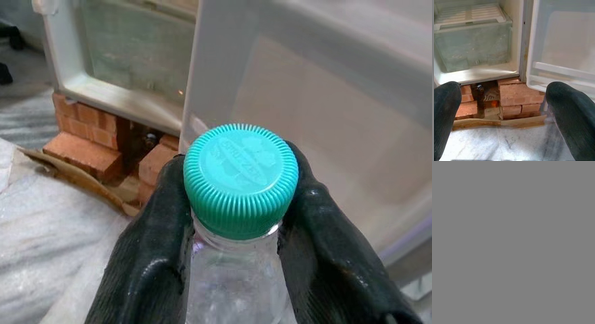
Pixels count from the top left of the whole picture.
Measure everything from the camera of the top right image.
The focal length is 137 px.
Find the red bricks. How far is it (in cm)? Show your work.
Position in the image: (517, 95)
Opposite edges: (499, 96), (542, 92)
Apparent size = sqrt((542 - 499)^2 + (96 - 92)^2) = 43 px
True size ≈ 20.3 cm
Distance = focal length * true size / apparent size = 137 * 20.3 / 43 = 64.7 cm
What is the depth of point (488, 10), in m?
0.646
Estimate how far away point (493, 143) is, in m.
0.681
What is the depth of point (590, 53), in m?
0.447
